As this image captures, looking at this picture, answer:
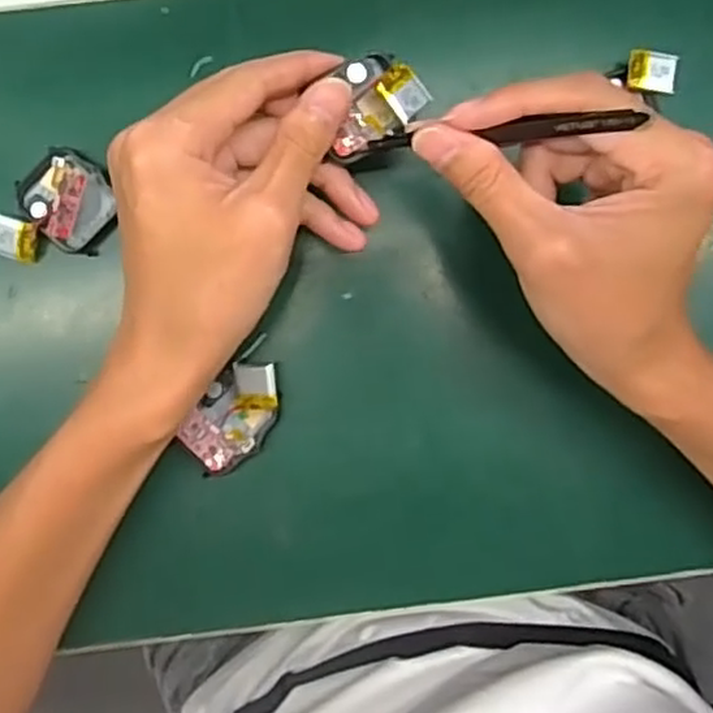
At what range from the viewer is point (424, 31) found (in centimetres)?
38.8

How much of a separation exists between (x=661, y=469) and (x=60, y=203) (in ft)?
0.969

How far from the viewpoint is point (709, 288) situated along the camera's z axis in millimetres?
396

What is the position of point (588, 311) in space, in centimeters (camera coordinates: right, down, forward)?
(8.4, -1.9, 30.1)

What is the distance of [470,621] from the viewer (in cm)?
52.7

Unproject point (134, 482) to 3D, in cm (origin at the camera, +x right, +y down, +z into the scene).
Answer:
(-8.7, 4.5, 33.1)

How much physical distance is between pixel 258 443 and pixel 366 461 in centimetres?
5.2

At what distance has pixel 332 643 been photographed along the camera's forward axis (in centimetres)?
53.3

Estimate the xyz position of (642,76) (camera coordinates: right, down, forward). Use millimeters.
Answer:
(133, -132, 367)

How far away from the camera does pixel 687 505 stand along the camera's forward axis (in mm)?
385

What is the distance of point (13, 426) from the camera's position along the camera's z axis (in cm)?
38.3

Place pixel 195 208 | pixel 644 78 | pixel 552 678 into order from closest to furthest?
pixel 195 208 < pixel 644 78 < pixel 552 678

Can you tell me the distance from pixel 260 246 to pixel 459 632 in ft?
1.024

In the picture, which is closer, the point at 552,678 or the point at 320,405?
the point at 320,405

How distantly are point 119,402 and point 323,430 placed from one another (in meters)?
0.120

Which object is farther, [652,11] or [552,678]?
[552,678]

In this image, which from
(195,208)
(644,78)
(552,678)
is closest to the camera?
(195,208)

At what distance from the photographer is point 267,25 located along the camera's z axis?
37.9 centimetres

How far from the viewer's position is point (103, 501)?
32.3cm

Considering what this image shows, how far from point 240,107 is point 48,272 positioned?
0.144 metres

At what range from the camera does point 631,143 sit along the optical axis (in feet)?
0.913

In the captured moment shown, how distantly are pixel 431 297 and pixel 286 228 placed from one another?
0.416 ft
